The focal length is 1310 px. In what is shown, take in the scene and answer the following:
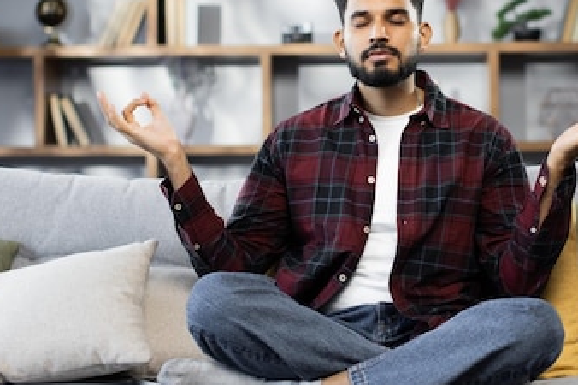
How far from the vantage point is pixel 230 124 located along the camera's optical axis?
5.12 m

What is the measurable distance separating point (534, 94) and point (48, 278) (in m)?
2.89

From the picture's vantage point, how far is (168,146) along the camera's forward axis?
7.99 ft

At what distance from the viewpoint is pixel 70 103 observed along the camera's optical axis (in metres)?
4.98

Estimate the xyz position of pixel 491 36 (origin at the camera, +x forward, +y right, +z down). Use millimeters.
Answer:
(5038, 788, -606)

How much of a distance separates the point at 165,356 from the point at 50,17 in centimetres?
273

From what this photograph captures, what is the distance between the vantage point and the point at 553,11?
5030mm

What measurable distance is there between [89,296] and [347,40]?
2.33 ft

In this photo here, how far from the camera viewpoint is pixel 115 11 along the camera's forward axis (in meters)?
4.96

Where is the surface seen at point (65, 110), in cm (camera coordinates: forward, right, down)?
(497, -84, -31)

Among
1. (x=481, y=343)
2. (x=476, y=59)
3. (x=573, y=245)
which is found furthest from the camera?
(x=476, y=59)

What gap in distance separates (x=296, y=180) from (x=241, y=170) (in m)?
2.48

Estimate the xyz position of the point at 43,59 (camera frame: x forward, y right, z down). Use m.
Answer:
(4.91, -0.91, -0.50)

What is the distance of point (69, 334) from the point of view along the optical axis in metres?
2.47

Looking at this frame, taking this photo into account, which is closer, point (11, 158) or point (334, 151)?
point (334, 151)

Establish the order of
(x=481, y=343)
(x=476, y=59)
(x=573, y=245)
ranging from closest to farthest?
1. (x=481, y=343)
2. (x=573, y=245)
3. (x=476, y=59)

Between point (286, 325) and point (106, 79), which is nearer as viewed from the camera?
point (286, 325)

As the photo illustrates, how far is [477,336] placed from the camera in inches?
83.6

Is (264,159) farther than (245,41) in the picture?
No

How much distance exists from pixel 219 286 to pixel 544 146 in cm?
275

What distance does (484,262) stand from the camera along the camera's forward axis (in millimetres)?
2517

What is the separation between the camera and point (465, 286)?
8.27 ft

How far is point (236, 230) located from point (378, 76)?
0.42 meters
